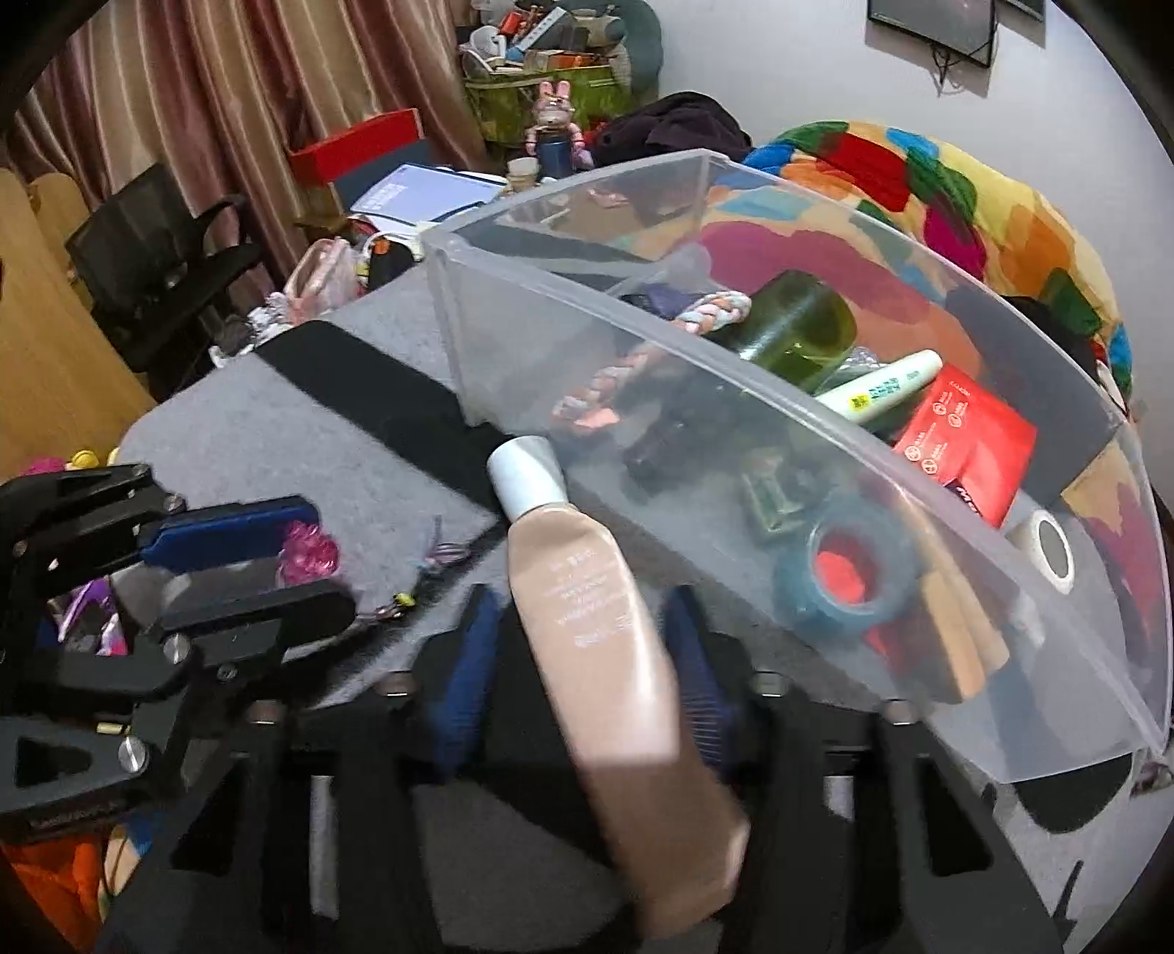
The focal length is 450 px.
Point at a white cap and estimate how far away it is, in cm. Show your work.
Location: (530, 478)
Opposite edges: (494, 487), (558, 464)
Span in pixels = sqrt((558 - 494)^2 + (487 - 464)^2) = 68 px
Physical span ≈ 2.0 cm
Depth = focal length * physical span / span in pixels = 450 * 2.0 / 68 = 13.2 cm
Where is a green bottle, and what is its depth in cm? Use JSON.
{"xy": [793, 323], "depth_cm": 13.1}
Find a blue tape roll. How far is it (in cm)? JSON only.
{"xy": [852, 573], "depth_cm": 8.2}
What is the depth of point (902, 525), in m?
0.06
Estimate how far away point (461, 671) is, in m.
0.08
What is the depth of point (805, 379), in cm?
13.4
